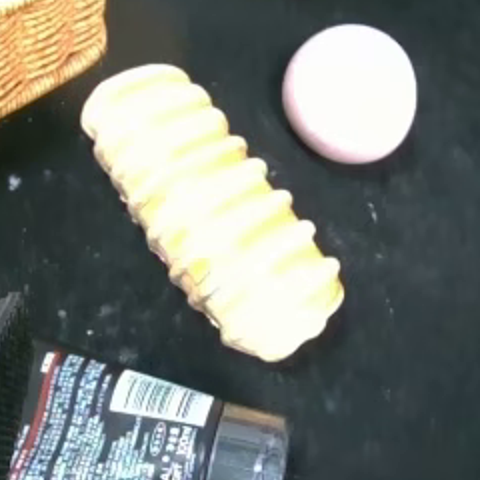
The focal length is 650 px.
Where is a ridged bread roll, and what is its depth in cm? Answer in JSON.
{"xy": [251, 269], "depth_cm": 26.5}
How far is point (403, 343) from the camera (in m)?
0.312
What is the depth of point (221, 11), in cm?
35.2
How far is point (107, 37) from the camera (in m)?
0.327
